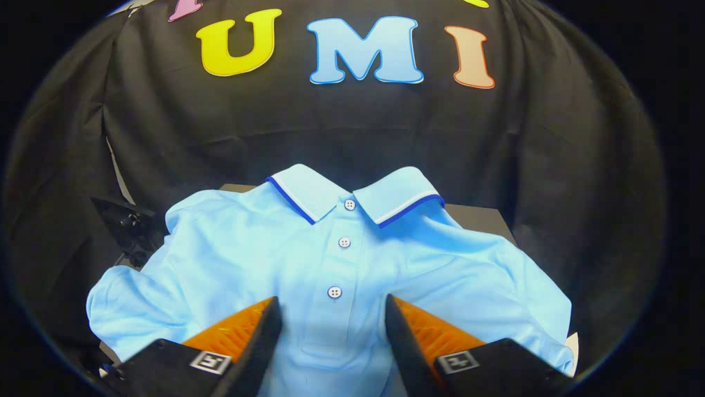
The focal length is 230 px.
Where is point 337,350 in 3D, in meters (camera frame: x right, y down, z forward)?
(-0.008, 0.107, 0.111)

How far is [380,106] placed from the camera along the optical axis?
664mm

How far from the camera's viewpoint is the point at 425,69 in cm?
58.2

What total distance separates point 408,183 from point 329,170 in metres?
0.613

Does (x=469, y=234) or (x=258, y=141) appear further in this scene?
(x=258, y=141)

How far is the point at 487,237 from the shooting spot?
0.567 ft

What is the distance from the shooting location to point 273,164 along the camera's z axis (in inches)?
30.63

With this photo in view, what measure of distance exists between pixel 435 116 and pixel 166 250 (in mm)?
763

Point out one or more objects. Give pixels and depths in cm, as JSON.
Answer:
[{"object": "light blue polo shirt", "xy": [332, 262], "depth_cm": 17.5}]

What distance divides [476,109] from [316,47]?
1.842 ft

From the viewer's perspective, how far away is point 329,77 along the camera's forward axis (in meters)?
0.625

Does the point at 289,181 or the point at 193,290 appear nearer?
the point at 193,290

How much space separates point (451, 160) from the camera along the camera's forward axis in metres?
0.735

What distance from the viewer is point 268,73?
61.3 cm

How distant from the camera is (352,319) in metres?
0.132

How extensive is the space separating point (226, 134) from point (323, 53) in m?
0.461

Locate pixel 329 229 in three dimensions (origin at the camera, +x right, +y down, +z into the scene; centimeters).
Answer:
(-2.1, 3.3, 20.8)

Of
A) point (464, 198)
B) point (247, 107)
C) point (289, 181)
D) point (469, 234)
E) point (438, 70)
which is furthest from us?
point (464, 198)
